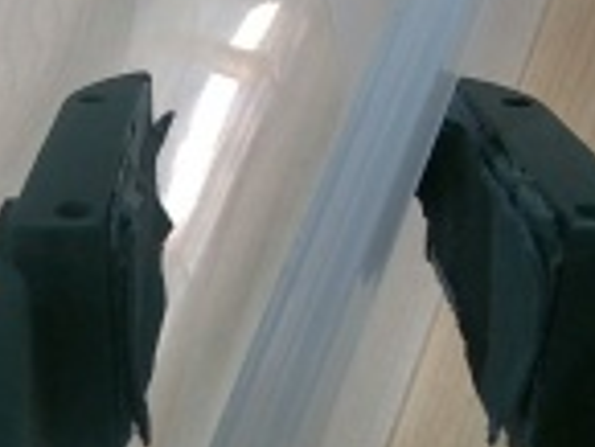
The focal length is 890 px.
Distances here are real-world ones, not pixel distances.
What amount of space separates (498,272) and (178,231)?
0.351 ft

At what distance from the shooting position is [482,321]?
9.3 cm

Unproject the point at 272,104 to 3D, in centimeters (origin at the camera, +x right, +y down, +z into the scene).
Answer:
(-0.6, -2.6, 19.6)

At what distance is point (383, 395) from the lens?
0.166m

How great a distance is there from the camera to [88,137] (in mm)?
95

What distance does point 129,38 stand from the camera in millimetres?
210

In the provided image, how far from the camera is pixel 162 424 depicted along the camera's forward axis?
16.9 cm

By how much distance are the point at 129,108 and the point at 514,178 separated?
44mm

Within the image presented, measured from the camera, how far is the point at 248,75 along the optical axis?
20.0cm

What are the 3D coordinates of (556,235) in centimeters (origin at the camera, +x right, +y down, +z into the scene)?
(2.2, 0.1, 7.9)

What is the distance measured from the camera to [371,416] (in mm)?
165

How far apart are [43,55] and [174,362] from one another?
0.087m

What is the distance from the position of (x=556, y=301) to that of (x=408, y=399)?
89 mm

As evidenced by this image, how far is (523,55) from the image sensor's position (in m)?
0.192

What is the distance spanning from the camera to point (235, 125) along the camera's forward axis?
0.640 feet

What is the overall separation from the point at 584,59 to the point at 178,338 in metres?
0.102

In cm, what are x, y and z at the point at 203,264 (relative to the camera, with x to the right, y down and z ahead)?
(-2.0, 0.8, 18.3)
